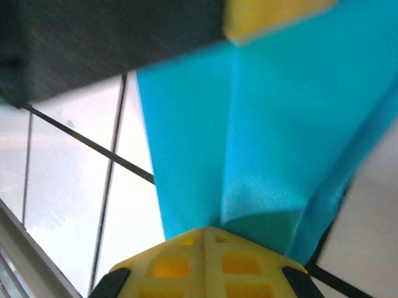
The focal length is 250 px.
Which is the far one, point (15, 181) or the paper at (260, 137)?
point (15, 181)
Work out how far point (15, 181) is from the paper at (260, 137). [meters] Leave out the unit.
0.221
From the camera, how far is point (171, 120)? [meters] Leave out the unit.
0.095
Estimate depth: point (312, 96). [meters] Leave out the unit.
0.065
